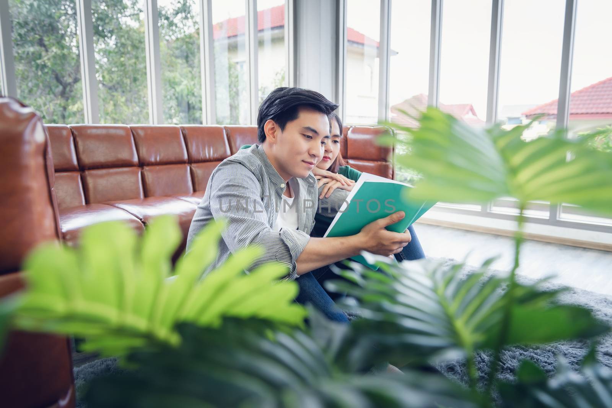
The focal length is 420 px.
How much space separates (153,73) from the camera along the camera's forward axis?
386 centimetres

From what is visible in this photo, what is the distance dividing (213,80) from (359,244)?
355cm

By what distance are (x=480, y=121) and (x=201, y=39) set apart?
288 cm

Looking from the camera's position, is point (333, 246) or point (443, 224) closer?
point (333, 246)

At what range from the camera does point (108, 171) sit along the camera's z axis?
8.76 ft

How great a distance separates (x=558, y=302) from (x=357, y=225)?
2.59ft

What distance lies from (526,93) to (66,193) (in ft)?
12.2

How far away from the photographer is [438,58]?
425 centimetres

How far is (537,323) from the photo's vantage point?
386mm

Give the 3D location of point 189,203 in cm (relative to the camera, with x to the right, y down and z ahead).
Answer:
(-69, 0, 247)

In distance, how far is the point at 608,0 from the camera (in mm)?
3188

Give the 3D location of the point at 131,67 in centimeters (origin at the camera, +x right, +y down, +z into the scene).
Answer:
(-156, -122, 374)

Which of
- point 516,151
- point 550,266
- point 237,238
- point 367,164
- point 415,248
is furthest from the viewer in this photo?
point 367,164

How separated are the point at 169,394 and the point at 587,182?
33 cm

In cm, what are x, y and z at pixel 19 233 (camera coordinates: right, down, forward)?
(-44, 4, 64)

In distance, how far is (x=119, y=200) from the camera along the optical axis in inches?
104

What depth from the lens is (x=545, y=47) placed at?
3.54 metres

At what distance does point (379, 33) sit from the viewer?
4738mm

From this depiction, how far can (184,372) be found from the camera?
286mm

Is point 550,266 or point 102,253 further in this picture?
point 550,266

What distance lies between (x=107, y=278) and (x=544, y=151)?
35 cm

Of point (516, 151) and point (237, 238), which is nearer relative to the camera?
point (516, 151)

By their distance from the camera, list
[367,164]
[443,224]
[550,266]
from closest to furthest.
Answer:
[550,266]
[367,164]
[443,224]
